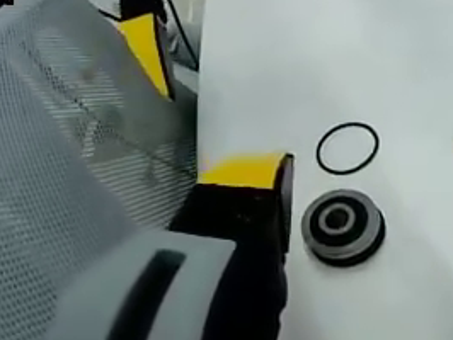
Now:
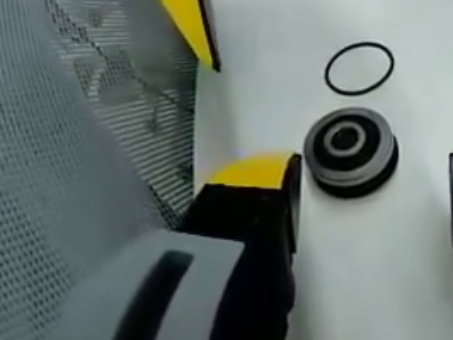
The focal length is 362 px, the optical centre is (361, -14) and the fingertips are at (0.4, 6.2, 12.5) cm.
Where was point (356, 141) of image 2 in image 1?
[347, 221]
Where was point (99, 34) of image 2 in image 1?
[91, 92]
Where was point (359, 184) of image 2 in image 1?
[351, 256]
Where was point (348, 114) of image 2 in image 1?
[338, 196]
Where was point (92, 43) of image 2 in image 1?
[86, 106]
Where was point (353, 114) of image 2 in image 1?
[343, 196]
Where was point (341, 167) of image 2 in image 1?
[334, 243]
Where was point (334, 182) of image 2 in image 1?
[328, 255]
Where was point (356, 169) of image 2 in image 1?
[347, 244]
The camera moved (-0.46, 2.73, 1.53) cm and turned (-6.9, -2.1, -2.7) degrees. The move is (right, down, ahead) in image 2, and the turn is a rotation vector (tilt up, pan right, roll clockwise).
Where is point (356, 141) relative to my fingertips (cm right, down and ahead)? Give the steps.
In image 1: (347, 221)
Lens distortion: too large to triangulate
Depth by eye ≈ 14.9 cm
Right of the camera ≈ -0.2 cm
Down from the camera ≈ 6.9 cm
From the fingertips = (right, down, depth) - fingertips = (-0.2, 6.9, 14.9) - (0.4, 6.2, 12.5) = (-0.6, 0.7, 2.4) cm
Between the fingers? no
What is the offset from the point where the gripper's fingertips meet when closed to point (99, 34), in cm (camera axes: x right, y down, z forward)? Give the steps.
In image 1: (91, 92)
Lens distortion: too large to triangulate
Depth by eye ≈ 20.3 cm
Right of the camera ≈ -18.4 cm
Down from the camera ≈ 3.4 cm
From the fingertips = (right, down, depth) - fingertips = (-18.4, 3.4, 20.3) - (0.4, 6.2, 12.5) = (-18.8, -2.8, 7.8) cm
Between the fingers? no
